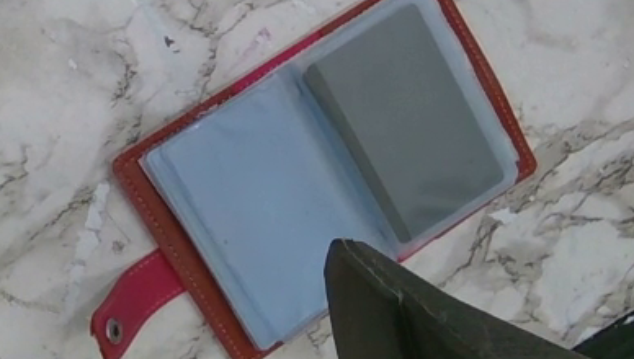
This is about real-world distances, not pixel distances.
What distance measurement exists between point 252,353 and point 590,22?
209mm

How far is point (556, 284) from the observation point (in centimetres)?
34.8

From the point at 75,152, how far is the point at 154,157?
0.031m

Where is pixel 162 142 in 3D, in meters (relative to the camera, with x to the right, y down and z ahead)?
(-0.060, -0.014, 0.271)

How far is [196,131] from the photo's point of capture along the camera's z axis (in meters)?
0.277

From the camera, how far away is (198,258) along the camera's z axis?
0.930 feet

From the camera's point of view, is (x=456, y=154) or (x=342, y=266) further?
(x=456, y=154)

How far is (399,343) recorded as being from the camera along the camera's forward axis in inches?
4.35

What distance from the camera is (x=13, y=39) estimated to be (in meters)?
0.254

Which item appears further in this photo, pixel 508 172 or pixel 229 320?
pixel 508 172

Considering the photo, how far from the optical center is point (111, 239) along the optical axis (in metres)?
0.275

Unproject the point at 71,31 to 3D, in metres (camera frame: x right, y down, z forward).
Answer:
(-0.095, -0.057, 0.261)

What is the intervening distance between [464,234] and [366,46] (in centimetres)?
9.6

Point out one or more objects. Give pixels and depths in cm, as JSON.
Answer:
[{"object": "dark grey card", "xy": [407, 116], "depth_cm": 30.2}]

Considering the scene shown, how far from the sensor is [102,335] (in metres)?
0.242

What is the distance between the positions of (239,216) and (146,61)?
0.236 feet

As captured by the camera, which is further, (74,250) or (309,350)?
(309,350)

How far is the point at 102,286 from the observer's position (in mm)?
275
